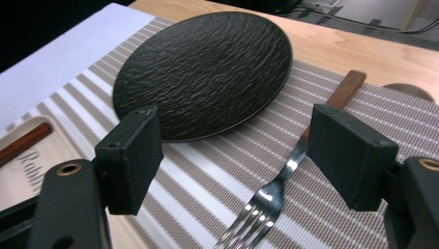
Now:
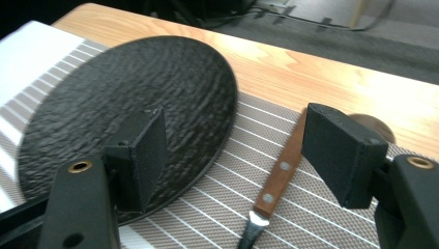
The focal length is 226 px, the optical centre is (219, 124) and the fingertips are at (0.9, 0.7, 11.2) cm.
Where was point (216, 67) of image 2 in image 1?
[274, 36]
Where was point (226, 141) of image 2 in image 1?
[278, 94]
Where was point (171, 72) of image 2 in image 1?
[232, 40]
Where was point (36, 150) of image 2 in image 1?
[125, 92]
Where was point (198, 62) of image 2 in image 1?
[257, 32]
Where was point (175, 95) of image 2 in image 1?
[236, 58]
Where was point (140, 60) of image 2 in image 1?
[206, 31]
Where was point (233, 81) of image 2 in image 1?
[289, 45]
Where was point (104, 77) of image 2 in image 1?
[175, 43]
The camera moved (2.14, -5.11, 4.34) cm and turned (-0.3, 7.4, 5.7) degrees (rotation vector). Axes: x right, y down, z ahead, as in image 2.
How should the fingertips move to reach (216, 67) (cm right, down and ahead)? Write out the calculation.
In image 1: (274, 36)
Lens distortion: small
Without the rotation = (274, 36) rotated by (0.3, -7.4, -5.7) degrees = (235, 33)
Parallax in y = 33 - 67 = -34 px
Pixels from centre = 33 - 124 = -91 px
Depth = (focal length * move down - pixels from centre * move ahead) / parallax = (226 * (-5.11) - (-91) * 4.34) / (-34) = (-1154.86 - (-394.94)) / (-34) = -759.92 / (-34) = 22.4 cm
Right of the camera = (x - centre x) * depth / focal length = (216 - 219) * 22.4 / 226 = -0.3 cm
Down from the camera = (y - centre y) * depth / focal length = (67 - 124) * 22.4 / 226 = -5.6 cm
Offset = (right, down, depth) - fingertips = (-0.3, -5.6, 22.4) - (0.9, 0.7, 11.2) = (-1.2, -6.3, 11.2) cm
Is that point where the fingertips would close? no
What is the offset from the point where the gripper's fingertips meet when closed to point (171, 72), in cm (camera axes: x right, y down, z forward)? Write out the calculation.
In image 1: (232, 40)
Lens distortion: small
Without the rotation = (232, 40) rotated by (0.3, -7.4, -5.7) degrees = (194, 39)
Parallax in y = 39 - 72 = -33 px
Pixels from centre = 39 - 124 = -85 px
Depth = (focal length * move down - pixels from centre * move ahead) / parallax = (226 * (-5.11) - (-85) * 4.34) / (-33) = (-1154.86 - (-368.9)) / (-33) = -785.96 / (-33) = 23.8 cm
Right of the camera = (x - centre x) * depth / focal length = (171 - 219) * 23.8 / 226 = -5.1 cm
Down from the camera = (y - centre y) * depth / focal length = (72 - 124) * 23.8 / 226 = -5.5 cm
Offset = (right, down, depth) - fingertips = (-5.1, -5.5, 23.8) - (0.9, 0.7, 11.2) = (-6.0, -6.2, 12.6) cm
Is that point where the fingertips would close? no
